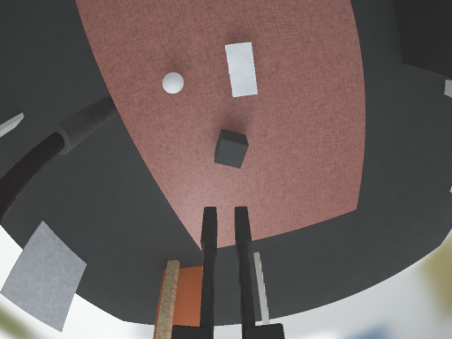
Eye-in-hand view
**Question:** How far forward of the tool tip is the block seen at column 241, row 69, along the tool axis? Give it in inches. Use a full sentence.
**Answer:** To be level with the block seen at column 241, row 69, the gripper must still advance 11.5 in.

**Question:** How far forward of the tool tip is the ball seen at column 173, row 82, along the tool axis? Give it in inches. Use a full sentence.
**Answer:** To be level with the ball seen at column 173, row 82, the gripper must still advance 10.9 in.

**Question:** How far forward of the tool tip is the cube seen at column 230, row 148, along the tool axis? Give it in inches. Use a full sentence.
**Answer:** To be level with the cube seen at column 230, row 148, the gripper must still advance 10.3 in.

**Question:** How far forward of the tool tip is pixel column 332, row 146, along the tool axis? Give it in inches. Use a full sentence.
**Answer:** To be level with pixel column 332, row 146, the gripper must still advance 12.8 in.

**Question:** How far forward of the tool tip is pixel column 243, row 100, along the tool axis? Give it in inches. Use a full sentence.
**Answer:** To be level with pixel column 243, row 100, the gripper must still advance 12.6 in.

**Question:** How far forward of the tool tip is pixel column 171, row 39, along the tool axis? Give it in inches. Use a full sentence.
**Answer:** To be level with pixel column 171, row 39, the gripper must still advance 12.5 in.

